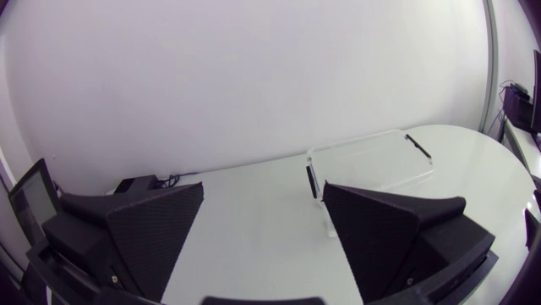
1. how far past the surface at (336, 54) is the surface at (240, 144), depth-wise
Report lengths in meters.
0.163 m.
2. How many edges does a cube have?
12 edges
3. For this image, determine the depth of the container at pixel (371, 161). Report lengths in meters.
0.500 m.
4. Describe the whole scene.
A white table stands against a plain white wall, with the two dark jaws of a gripper reaching in from the bottom of the view. A clear, tray-like object with black pieces on its sides rests on the right part of the table. Some dark items and a cable are near the wall on the left, and more dark equipment is at the far right edge.
5. Which is at a greater distance from the camera, the surface at (298, 156) or the surface at (374, 28)?
The surface at (298, 156).
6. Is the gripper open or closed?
It is open.
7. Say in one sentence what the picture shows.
A gripper's dark jaws are held over a white table that has a clear, tray-like object with black side pieces on it.
